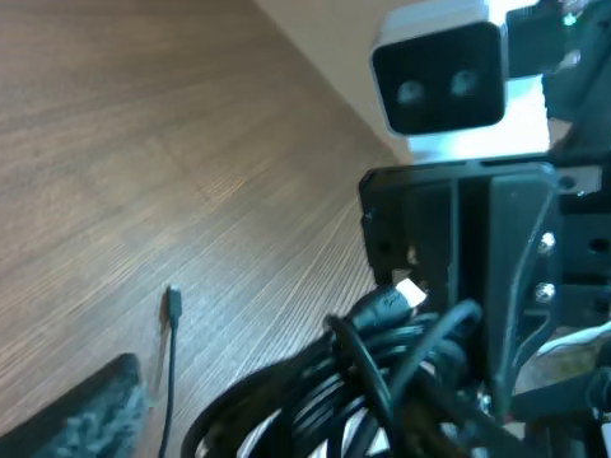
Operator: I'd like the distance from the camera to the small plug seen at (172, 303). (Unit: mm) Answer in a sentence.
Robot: Relative to the camera, the small plug seen at (172, 303) sits at a depth of 332 millimetres.
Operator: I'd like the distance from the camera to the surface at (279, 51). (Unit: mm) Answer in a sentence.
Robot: Relative to the camera, the surface at (279, 51) sits at a depth of 729 millimetres.
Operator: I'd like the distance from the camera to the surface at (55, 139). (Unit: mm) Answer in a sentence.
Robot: Relative to the camera, the surface at (55, 139) sits at a depth of 337 millimetres.
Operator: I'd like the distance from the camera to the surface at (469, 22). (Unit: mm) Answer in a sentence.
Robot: Relative to the camera, the surface at (469, 22) sits at a depth of 132 millimetres.
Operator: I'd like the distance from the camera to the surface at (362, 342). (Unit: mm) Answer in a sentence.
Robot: Relative to the camera, the surface at (362, 342) sits at a depth of 96 millimetres.
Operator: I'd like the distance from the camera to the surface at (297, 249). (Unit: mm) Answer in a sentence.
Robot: Relative to the camera, the surface at (297, 249) sits at a depth of 476 millimetres.
